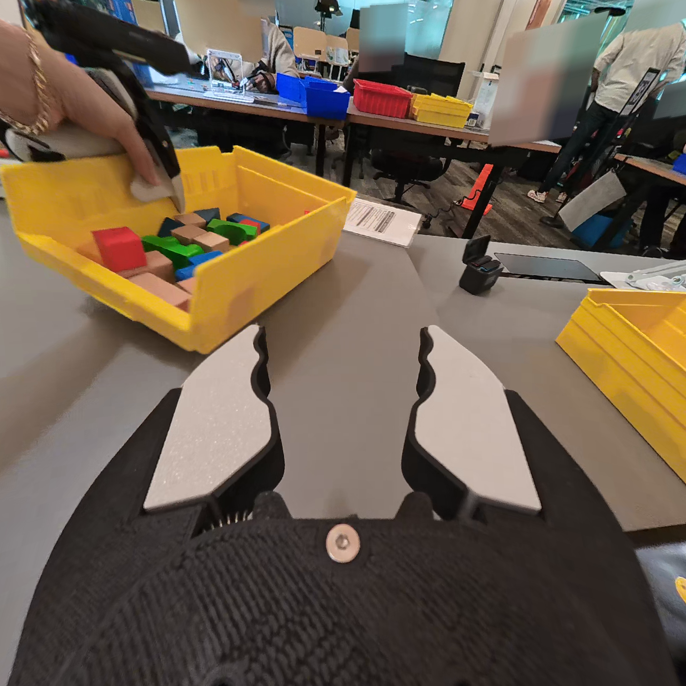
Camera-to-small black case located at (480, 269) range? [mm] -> 547 millimetres
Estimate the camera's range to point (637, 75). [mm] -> 2666 millimetres
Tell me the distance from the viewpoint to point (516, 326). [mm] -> 517 millimetres
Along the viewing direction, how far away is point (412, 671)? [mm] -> 38 millimetres
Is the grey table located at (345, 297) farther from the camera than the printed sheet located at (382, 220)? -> no
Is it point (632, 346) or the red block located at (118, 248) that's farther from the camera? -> point (632, 346)
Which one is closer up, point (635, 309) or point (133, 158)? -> point (133, 158)
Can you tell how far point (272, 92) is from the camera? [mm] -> 1706 millimetres
